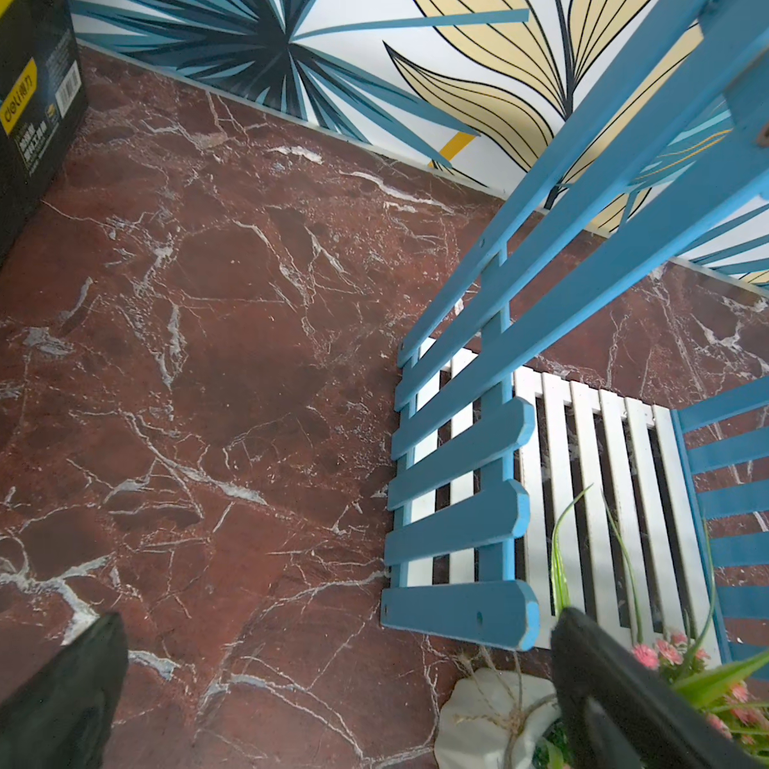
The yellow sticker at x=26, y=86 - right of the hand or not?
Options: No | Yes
No
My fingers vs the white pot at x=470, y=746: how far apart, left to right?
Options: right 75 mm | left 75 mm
right 75 mm
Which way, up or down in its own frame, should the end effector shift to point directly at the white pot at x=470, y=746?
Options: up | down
down
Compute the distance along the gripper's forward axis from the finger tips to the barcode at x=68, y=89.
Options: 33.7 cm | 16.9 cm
33.7 cm
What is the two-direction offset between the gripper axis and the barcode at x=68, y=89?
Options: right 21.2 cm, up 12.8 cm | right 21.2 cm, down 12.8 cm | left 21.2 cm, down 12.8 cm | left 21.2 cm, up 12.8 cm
left 21.2 cm, up 12.8 cm
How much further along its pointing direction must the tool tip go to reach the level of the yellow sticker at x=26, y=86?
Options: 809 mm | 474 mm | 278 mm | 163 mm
278 mm
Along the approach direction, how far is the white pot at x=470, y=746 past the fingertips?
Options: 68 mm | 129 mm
68 mm
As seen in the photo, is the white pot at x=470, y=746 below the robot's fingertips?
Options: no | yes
yes
